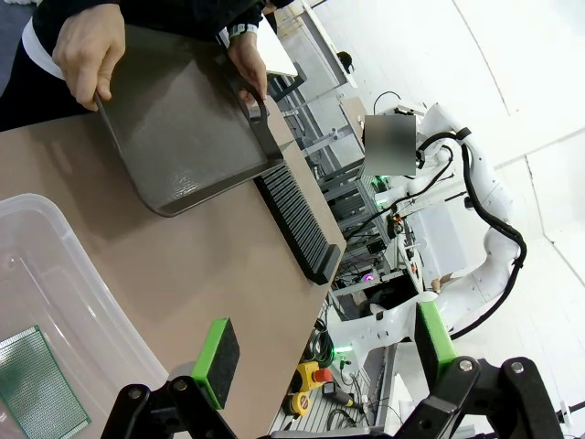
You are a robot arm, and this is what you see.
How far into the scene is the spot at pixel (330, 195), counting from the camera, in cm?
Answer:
The spot at pixel (330, 195) sits about 275.2 cm away.
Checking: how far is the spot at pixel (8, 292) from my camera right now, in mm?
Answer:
Maybe 248 mm.
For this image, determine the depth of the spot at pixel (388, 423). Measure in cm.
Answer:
That's 109.1 cm.
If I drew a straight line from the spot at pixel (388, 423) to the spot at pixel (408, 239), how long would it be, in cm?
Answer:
Roughly 185.9 cm.
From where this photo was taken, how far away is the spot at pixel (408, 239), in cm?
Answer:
Depth: 272.1 cm.
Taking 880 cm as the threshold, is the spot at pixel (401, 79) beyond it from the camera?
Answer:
no
